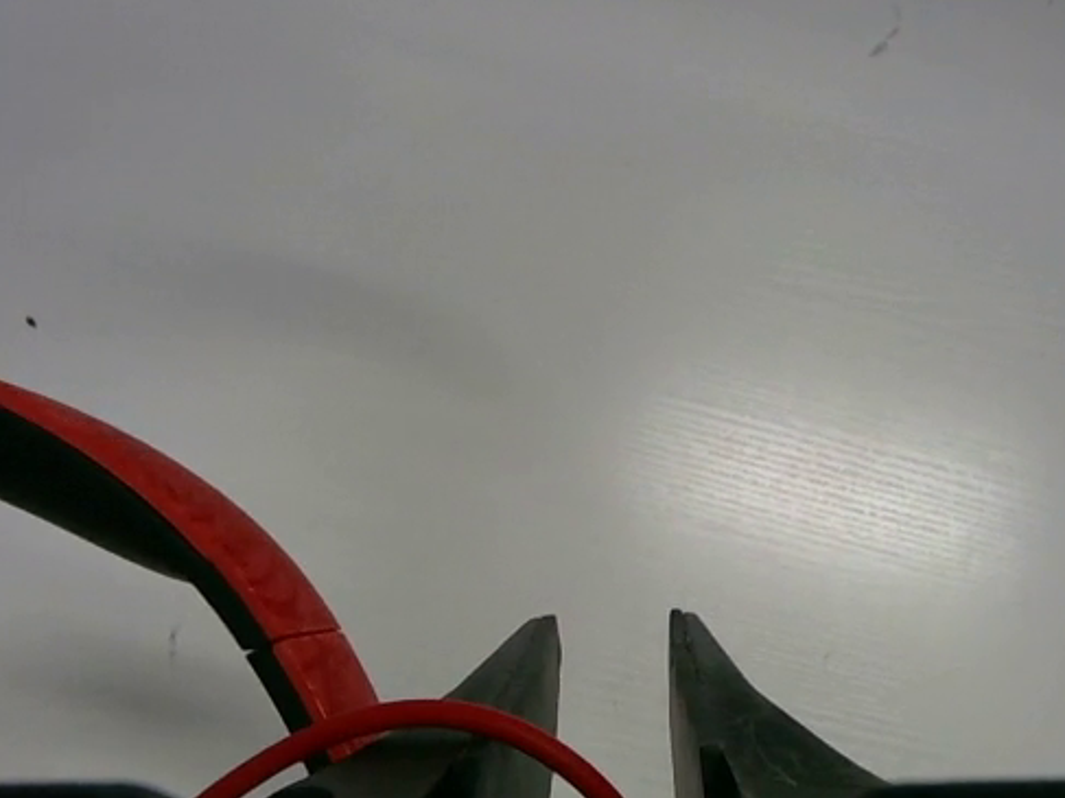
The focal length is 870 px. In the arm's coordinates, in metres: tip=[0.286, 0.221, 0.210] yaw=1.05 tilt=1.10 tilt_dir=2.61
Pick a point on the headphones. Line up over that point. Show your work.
Headphones: at (18, 447)
Going straight down, the gripper lands at: (620, 684)
Gap right in the picture ≈ -0.084 m
Gap up in the picture ≈ 0.024 m
Picture right, in the arm's axes = (cos(yaw), sin(yaw)) = (cos(1.05), sin(1.05)) = (0.498, 0.867)
Picture up, in the arm's axes = (-sin(yaw), cos(yaw)) = (-0.867, 0.498)
Move = gap right * picture right + gap up * picture up = -0.084 * (0.498, 0.867) + 0.024 * (-0.867, 0.498) = (-0.063, -0.061) m
New position = tip + move = (0.286, 0.221) + (-0.063, -0.061) = (0.223, 0.160) m
Distance to move = sqrt((-0.063)^2 + (-0.061)^2) = 0.088 m
Lined up before moving (within 0.02 m)? 0.088 >= 0.02, so no
